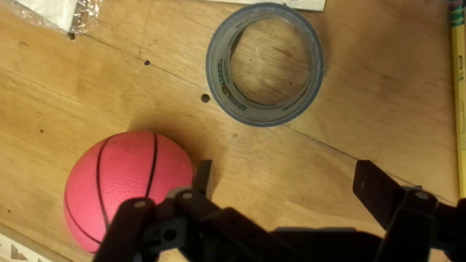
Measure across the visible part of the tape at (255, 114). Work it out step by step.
Actual size ≈ 8.8 cm
Edge pixels: (207, 76), (322, 53)
Apparent size = sqrt((322 - 207)^2 + (76 - 53)^2) = 117 px
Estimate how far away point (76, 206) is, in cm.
21.9
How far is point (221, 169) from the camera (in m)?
0.296
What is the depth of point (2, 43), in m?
0.309
